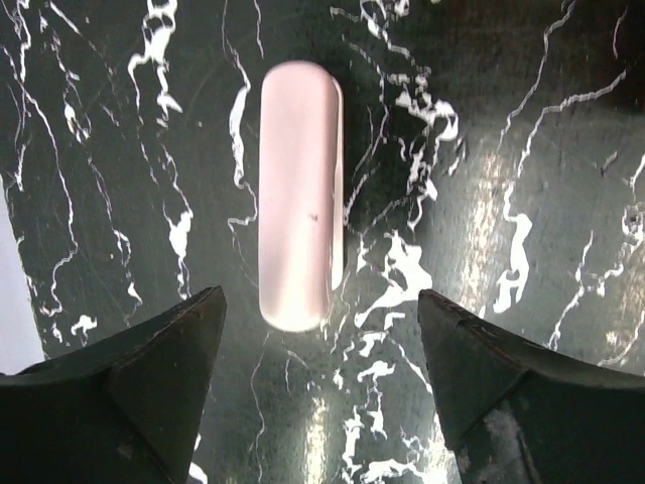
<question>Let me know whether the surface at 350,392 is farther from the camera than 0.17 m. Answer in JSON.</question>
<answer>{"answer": true}</answer>
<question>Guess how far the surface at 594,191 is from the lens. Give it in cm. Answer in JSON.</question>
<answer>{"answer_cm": 17.6}</answer>
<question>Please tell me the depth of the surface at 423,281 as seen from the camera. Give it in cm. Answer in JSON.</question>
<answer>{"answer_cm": 20.5}</answer>
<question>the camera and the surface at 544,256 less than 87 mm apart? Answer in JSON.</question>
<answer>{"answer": false}</answer>
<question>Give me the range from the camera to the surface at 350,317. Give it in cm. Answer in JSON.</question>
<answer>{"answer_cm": 22.0}</answer>
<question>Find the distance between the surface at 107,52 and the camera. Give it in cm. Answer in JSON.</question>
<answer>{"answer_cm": 19.1}</answer>
